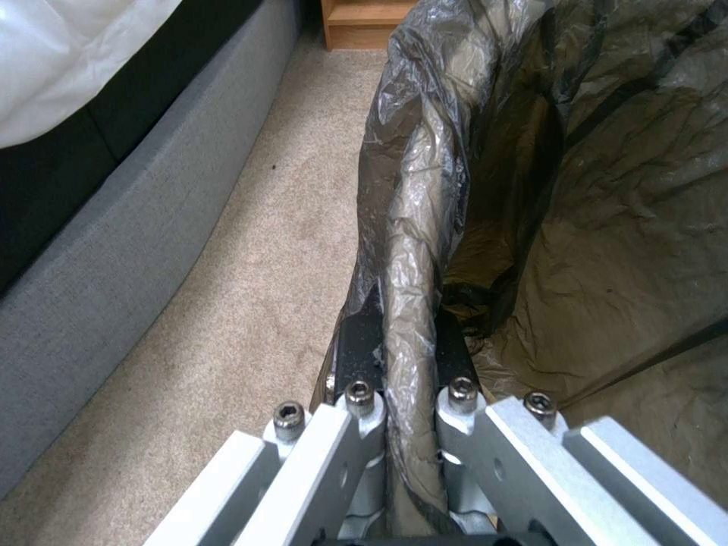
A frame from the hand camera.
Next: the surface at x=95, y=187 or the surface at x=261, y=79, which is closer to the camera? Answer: the surface at x=95, y=187
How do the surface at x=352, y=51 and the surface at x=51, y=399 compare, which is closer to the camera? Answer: the surface at x=51, y=399
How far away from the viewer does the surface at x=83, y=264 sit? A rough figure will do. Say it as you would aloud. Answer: fifty-three centimetres
